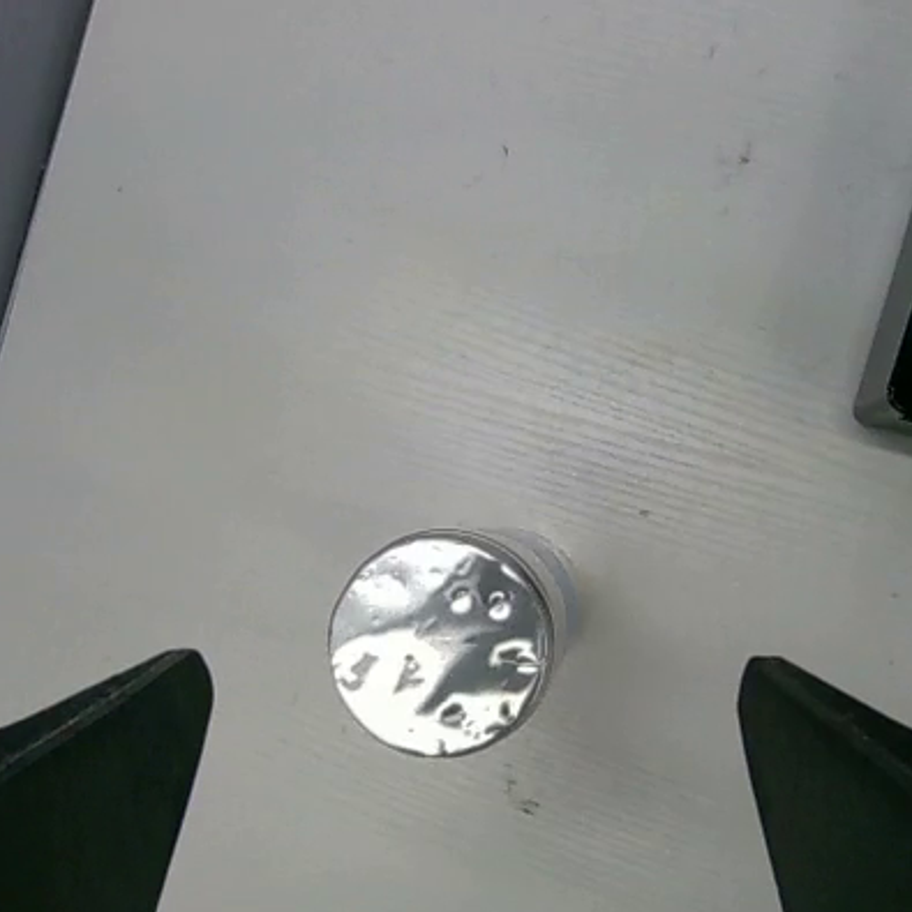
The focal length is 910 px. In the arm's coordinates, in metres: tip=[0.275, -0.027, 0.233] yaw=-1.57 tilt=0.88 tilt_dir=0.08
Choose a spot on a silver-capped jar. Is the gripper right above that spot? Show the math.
Silver-capped jar: pixel (453, 624)
Spot straight below the gripper: (517, 633)
Error right in the image ≈ -0.016 m
Error up in the image ≈ 0.002 m
Image right, in the arm's axes = (cos(yaw), sin(yaw)) = (cos(-1.57), sin(-1.57)) = (0.001, -1.000)
Image up, in the arm's axes = (-sin(yaw), cos(yaw)) = (1.000, 0.001)
Move = error right × image right + error up × image up = -0.016 × (0.001, -1.000) + 0.002 × (1.000, 0.001) = (0.002, 0.016) m
New position = tip + move = (0.275, -0.027) + (0.002, 0.016) = (0.277, -0.011) m
Length of the move = √(0.002² + 0.016²) = 0.016 m
Lined up (within 0.02 m)? 0.016 < 0.02, so yes
